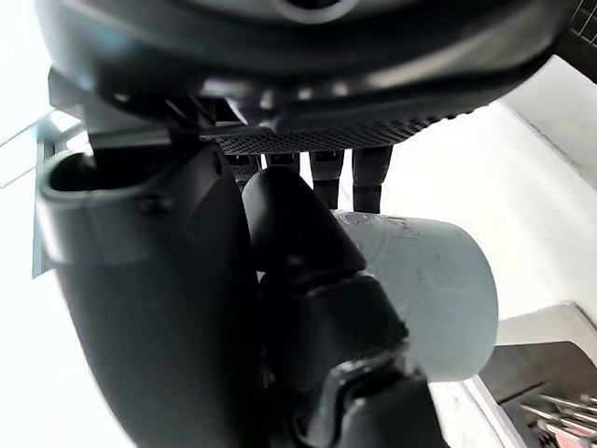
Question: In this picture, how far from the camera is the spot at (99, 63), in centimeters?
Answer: Roughly 4.4 centimeters from the viewpoint.

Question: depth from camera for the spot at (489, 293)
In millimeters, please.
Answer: About 95 millimeters from the camera.

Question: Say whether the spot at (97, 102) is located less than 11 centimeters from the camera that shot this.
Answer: Yes.

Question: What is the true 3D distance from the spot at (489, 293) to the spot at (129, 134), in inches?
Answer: About 4.3 inches.

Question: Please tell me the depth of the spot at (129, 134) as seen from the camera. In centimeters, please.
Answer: The camera is 4.8 centimeters from the spot at (129, 134).

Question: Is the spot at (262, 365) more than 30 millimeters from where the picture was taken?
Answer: Yes.

